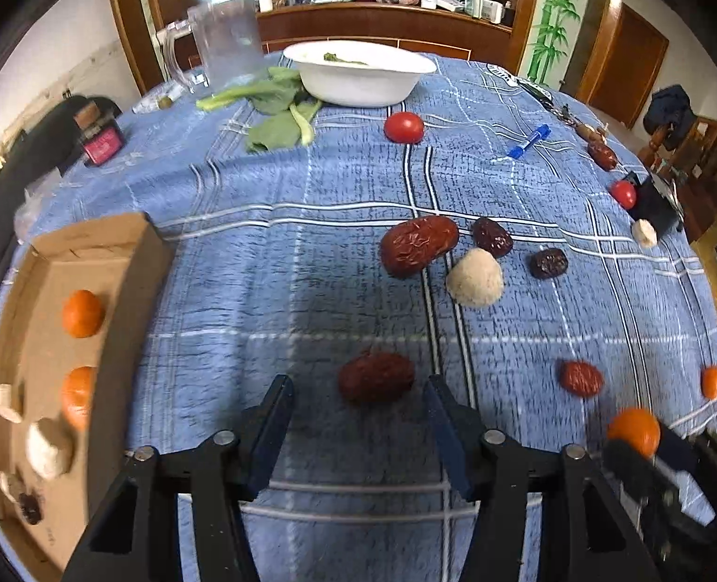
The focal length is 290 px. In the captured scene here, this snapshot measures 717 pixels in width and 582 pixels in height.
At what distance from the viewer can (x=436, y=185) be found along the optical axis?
0.19m

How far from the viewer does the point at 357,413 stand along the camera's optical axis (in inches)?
4.65

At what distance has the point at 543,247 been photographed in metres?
0.16

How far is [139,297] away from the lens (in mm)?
125

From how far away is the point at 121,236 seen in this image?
12.4cm

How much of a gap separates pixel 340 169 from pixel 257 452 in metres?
0.18

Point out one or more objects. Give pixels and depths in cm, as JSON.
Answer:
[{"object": "red date", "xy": [375, 377], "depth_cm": 11.2}, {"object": "cardboard tray", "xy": [126, 270], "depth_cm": 11.2}]

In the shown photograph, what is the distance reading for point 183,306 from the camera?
141mm

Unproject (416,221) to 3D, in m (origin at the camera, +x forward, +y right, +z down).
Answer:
(0.141, 0.030, -0.035)

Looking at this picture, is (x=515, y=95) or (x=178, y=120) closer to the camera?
(x=178, y=120)

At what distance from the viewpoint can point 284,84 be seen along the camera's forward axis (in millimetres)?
251

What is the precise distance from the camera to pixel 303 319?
5.46 inches

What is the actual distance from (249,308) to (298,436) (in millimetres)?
69

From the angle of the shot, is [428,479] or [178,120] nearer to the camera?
[428,479]

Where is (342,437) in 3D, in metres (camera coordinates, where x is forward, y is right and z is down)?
(0.113, -0.007, 0.063)

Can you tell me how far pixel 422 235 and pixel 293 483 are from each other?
12.9 centimetres
